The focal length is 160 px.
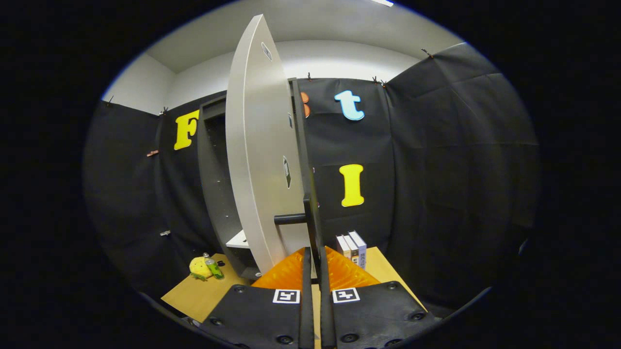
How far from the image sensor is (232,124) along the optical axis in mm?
89

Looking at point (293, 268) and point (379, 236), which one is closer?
point (293, 268)

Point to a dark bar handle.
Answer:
[290, 219]

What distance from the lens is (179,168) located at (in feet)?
2.445

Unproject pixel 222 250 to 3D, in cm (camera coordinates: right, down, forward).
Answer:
(-58.6, 51.0, 79.4)

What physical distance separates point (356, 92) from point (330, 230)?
106.4cm

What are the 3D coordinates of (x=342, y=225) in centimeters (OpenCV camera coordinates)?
(17.4, 32.4, 95.9)

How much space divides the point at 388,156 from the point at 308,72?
0.840 metres

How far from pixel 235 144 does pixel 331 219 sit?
0.918m

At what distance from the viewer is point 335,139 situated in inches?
35.46

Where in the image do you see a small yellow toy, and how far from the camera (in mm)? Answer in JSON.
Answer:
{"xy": [198, 267], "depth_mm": 494}

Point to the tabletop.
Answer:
(194, 298)

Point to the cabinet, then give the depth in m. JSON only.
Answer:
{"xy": [214, 189], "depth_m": 0.519}

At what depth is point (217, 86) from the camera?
2.554 ft

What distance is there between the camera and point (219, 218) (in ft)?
1.685

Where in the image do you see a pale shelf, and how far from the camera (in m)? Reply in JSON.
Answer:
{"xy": [238, 240], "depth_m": 0.540}

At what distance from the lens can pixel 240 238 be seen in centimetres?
55.6

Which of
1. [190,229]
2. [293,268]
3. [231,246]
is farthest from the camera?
[190,229]

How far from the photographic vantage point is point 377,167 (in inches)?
37.38

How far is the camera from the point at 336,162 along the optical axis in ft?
2.999

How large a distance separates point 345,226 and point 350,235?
1.235 feet

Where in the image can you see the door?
(255,159)

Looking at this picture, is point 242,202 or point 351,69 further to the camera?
point 351,69
